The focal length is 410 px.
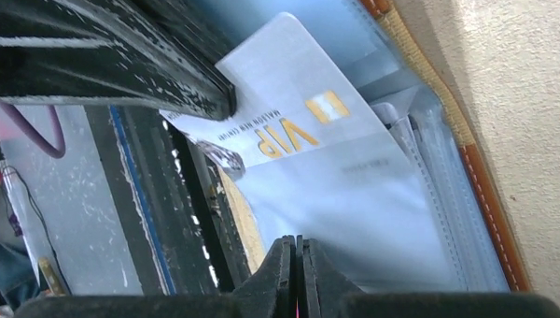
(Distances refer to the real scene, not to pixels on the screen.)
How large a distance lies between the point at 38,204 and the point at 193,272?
14.45 inches

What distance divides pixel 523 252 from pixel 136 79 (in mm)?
122

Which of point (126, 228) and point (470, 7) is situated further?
point (126, 228)

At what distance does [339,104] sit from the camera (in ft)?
0.353

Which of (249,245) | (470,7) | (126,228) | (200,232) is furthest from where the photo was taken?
(126,228)

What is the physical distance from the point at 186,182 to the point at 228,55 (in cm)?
14.4

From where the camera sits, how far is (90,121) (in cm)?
32.1

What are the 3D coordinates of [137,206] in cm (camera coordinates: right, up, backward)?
(-9.9, -3.3, -28.9)

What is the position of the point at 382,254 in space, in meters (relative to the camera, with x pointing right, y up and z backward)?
(0.033, -0.031, -0.129)

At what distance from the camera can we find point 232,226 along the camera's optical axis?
0.731 feet

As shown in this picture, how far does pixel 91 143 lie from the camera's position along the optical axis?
1.083ft

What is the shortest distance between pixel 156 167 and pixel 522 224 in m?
0.214

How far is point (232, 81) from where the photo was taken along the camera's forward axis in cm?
11.8

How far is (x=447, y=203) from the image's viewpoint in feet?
0.365

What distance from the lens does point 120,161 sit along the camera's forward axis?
0.971 feet

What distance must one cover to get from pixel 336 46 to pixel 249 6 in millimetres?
29

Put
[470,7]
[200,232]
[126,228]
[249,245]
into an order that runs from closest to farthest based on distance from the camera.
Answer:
1. [470,7]
2. [249,245]
3. [200,232]
4. [126,228]

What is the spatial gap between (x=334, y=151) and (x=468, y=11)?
0.176ft

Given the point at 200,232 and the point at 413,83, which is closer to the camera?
the point at 413,83

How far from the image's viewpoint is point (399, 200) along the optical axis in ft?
0.389

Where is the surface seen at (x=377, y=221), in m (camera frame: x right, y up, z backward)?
(0.031, -0.020, -0.127)

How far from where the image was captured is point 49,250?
0.543 metres
